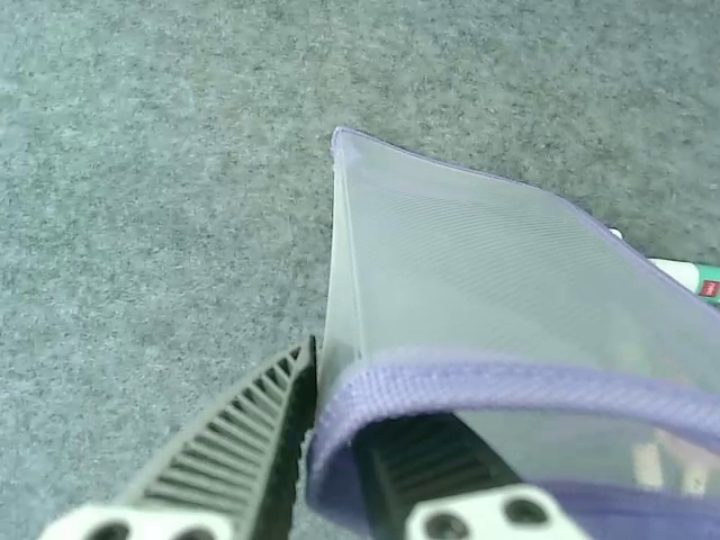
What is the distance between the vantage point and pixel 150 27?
11.78 inches

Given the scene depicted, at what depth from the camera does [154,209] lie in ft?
0.917

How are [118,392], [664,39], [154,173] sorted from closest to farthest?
[118,392]
[154,173]
[664,39]

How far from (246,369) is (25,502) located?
0.125m

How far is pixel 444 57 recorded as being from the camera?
0.987 ft

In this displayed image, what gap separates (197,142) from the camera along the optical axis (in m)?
0.287

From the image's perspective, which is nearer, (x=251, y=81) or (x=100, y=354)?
(x=100, y=354)

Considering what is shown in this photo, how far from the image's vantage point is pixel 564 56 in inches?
11.93

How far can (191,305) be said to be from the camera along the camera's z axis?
10.66 inches

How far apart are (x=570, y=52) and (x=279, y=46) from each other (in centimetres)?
17.3

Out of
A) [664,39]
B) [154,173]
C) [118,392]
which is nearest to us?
[118,392]

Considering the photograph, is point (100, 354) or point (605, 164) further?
point (605, 164)

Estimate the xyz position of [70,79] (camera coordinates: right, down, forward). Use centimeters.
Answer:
(-16.5, -11.1, 29.2)

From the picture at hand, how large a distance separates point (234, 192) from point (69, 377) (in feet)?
0.421

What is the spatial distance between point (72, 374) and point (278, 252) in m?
0.122

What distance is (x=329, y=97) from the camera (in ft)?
0.965

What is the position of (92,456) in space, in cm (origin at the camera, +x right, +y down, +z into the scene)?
(-13.4, 9.2, 25.6)

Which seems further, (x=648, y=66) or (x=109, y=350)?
(x=648, y=66)

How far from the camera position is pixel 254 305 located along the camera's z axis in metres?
0.272

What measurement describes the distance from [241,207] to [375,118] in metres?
0.092

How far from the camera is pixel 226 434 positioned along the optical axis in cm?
9.8

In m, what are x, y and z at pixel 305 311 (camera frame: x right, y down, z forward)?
(-0.029, 0.021, 0.272)

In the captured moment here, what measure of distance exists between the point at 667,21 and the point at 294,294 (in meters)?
0.280
